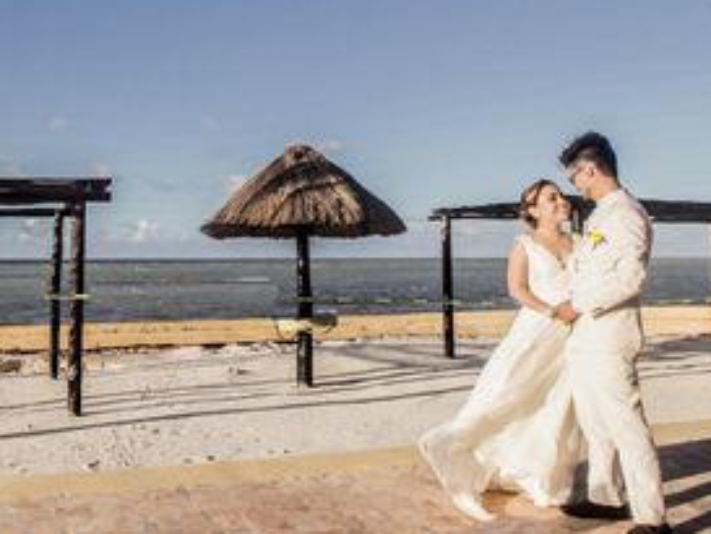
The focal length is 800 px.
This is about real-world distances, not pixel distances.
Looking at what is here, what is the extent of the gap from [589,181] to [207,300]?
4959 cm

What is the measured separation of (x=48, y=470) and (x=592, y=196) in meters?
4.68

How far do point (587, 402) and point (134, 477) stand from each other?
10.6 ft

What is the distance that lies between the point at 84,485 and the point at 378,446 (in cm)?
290

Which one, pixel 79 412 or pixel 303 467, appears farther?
pixel 79 412

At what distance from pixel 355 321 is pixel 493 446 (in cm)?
1257

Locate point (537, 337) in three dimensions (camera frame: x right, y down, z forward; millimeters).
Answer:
(1205, 475, 5947)

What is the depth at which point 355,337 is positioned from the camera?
1764 centimetres

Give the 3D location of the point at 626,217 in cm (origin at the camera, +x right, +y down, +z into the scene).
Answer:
(158, -31, 523)

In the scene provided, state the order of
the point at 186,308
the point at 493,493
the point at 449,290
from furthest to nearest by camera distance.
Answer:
1. the point at 186,308
2. the point at 449,290
3. the point at 493,493

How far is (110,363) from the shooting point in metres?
13.7

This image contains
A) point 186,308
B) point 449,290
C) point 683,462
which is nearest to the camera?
point 683,462

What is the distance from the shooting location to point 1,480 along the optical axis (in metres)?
5.69

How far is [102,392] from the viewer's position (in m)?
10.4

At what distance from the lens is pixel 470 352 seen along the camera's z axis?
15318 millimetres

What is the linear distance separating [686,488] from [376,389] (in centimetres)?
495

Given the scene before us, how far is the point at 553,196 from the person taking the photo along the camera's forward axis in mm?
6118

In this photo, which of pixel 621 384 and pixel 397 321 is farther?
pixel 397 321

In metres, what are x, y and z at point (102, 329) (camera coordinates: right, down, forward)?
(-5.08, 1.26, 15.38)

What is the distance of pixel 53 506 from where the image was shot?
5357 mm

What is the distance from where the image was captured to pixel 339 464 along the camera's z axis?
6.64 m

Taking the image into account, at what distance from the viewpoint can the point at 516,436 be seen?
598 cm
